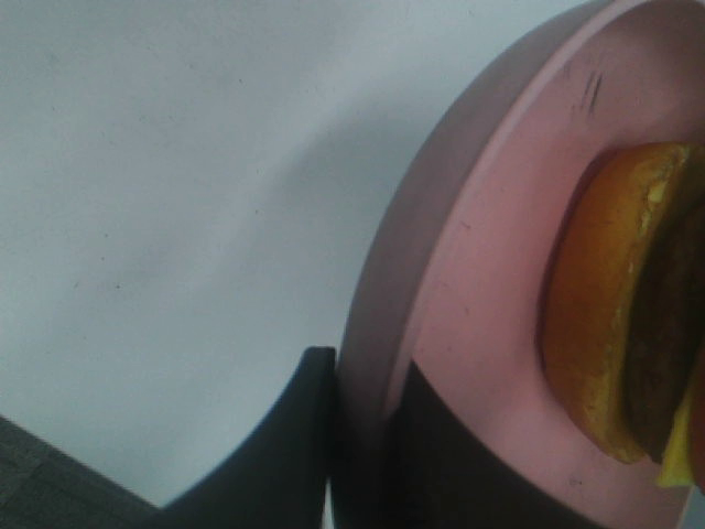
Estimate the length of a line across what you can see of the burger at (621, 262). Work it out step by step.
Actual size: about 8.5 cm
Endpoints: (621, 150), (621, 461)
Size in pixels = 461 - 150 = 311 px
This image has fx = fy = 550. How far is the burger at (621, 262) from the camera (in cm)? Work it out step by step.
Depth = focal length * actual size / size in pixels = 550 * 8.5 / 311 = 15.0 cm
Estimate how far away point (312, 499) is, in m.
0.07
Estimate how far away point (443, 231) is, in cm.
8.6
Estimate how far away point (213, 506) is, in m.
0.06
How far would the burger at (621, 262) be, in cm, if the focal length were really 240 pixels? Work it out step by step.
Depth = focal length * actual size / size in pixels = 240 * 8.5 / 311 = 6.6 cm
